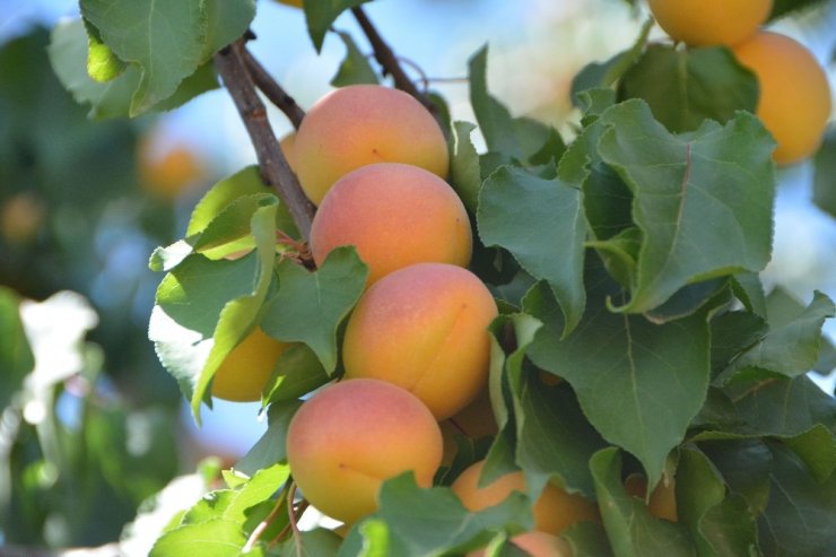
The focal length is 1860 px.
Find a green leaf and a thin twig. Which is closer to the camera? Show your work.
Green leaf: pixel (627, 371), depth ≈ 50.0 cm
Thin twig: pixel (264, 136), depth ≈ 61.3 cm
Compare the depths: 50.0 < 61.3
Closer: green leaf
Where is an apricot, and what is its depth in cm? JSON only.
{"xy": [392, 219], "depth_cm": 53.3}
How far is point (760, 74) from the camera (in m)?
0.67
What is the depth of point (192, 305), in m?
0.52
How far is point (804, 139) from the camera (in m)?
0.68
